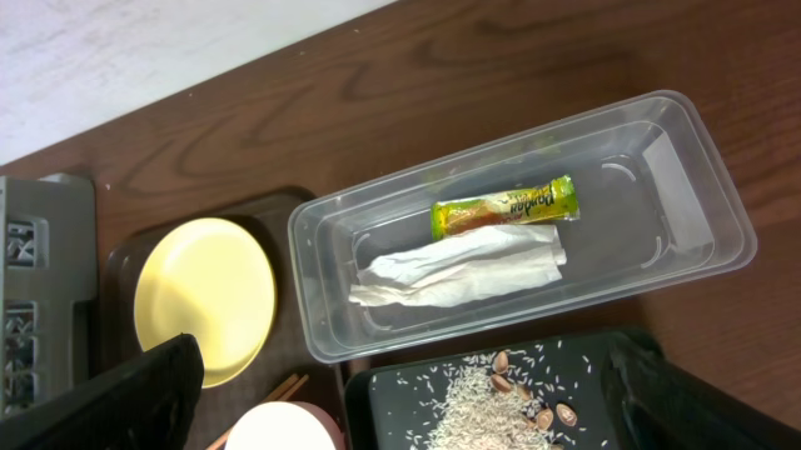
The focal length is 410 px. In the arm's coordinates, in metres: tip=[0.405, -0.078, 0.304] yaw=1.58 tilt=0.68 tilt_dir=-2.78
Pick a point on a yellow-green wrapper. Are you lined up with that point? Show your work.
Yellow-green wrapper: at (546, 201)
Going straight down, the gripper lands at: (483, 323)
Error right in the picture ≈ 0.060 m
Error up in the picture ≈ 0.106 m
Picture right, in the arm's axes = (cos(yaw), sin(yaw)) = (cos(1.58), sin(1.58)) = (-0.009, 1.000)
Picture up, in the arm's axes = (-sin(yaw), cos(yaw)) = (-1.000, -0.009)
Move = error right · picture right + error up · picture up = 0.060 · (-0.009, 1.000) + 0.106 · (-1.000, -0.009) = (-0.107, 0.059) m
New position = tip + move = (0.405, -0.078) + (-0.107, 0.059) = (0.298, -0.019) m
Length of the move = √((-0.107)² + 0.059²) = 0.122 m
Lined up (within 0.02 m)? 0.122 ≥ 0.02, so no
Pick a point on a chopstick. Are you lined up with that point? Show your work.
Chopstick: at (293, 383)
Going straight down, the gripper lands at: (483, 323)
Error right in the picture ≈ -0.198 m
Error up in the picture ≈ -0.065 m
Picture right, in the arm's axes = (cos(yaw), sin(yaw)) = (cos(1.58), sin(1.58)) = (-0.009, 1.000)
Picture up, in the arm's axes = (-sin(yaw), cos(yaw)) = (-1.000, -0.009)
Move = error right · picture right + error up · picture up = -0.198 · (-0.009, 1.000) + (-0.065) · (-1.000, -0.009) = (0.067, -0.197) m
New position = tip + move = (0.405, -0.078) + (0.067, -0.197) = (0.472, -0.275) m
Length of the move = √(0.067² + (-0.197)²) = 0.208 m
Lined up (within 0.02 m)? 0.208 ≥ 0.02, so no
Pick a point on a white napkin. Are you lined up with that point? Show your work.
White napkin: at (496, 260)
Going straight down, the gripper lands at: (483, 323)
Error right in the picture ≈ 0.014 m
Error up in the picture ≈ 0.055 m
Picture right, in the arm's axes = (cos(yaw), sin(yaw)) = (cos(1.58), sin(1.58)) = (-0.009, 1.000)
Picture up, in the arm's axes = (-sin(yaw), cos(yaw)) = (-1.000, -0.009)
Move = error right · picture right + error up · picture up = 0.014 · (-0.009, 1.000) + 0.055 · (-1.000, -0.009) = (-0.055, 0.014) m
New position = tip + move = (0.405, -0.078) + (-0.055, 0.014) = (0.350, -0.064) m
Length of the move = √((-0.055)² + 0.014²) = 0.057 m
Lined up (within 0.02 m)? 0.057 ≥ 0.02, so no
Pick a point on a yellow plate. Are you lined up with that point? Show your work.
Yellow plate: at (207, 285)
Going straight down, the gripper lands at: (483, 323)
Error right in the picture ≈ -0.317 m
Error up in the picture ≈ 0.037 m
Picture right, in the arm's axes = (cos(yaw), sin(yaw)) = (cos(1.58), sin(1.58)) = (-0.009, 1.000)
Picture up, in the arm's axes = (-sin(yaw), cos(yaw)) = (-1.000, -0.009)
Move = error right · picture right + error up · picture up = -0.317 · (-0.009, 1.000) + 0.037 · (-1.000, -0.009) = (-0.034, -0.317) m
New position = tip + move = (0.405, -0.078) + (-0.034, -0.317) = (0.371, -0.395) m
Length of the move = √((-0.034)² + (-0.317)²) = 0.319 m
Lined up (within 0.02 m)? 0.319 ≥ 0.02, so no
